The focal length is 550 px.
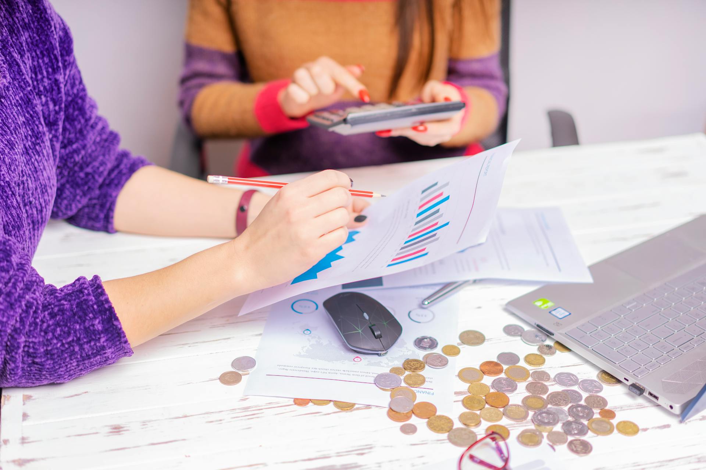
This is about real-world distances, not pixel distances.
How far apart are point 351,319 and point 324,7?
0.84 m

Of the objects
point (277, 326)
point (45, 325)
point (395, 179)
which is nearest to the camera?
point (45, 325)

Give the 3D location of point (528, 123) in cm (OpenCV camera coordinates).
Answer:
(70, -44, 219)

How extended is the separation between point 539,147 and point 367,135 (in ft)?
4.15

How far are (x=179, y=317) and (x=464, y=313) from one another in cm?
34

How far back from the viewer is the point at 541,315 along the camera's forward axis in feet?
2.15

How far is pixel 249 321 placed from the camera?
26.7 inches

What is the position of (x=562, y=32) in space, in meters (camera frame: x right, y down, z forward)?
(0.76, -0.73, 2.00)

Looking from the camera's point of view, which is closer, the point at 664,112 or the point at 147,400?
the point at 147,400

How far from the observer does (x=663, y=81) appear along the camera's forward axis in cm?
213

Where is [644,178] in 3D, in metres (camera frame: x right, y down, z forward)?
(0.53, -0.10, 1.01)

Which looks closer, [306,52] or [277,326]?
[277,326]

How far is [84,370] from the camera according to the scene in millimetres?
572

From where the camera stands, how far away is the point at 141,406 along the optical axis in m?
0.56

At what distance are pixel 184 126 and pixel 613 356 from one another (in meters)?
1.02

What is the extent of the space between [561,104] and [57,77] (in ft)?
6.18

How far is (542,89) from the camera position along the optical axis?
2111 millimetres

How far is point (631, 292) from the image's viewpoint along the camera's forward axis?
27.0 inches

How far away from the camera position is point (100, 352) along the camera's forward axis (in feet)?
1.85

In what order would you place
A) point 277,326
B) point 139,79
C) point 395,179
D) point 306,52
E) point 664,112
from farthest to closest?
point 664,112 > point 139,79 > point 306,52 > point 395,179 > point 277,326

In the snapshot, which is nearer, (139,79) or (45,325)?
(45,325)

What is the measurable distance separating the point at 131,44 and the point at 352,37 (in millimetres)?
898

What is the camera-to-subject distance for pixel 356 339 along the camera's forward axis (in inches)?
24.2
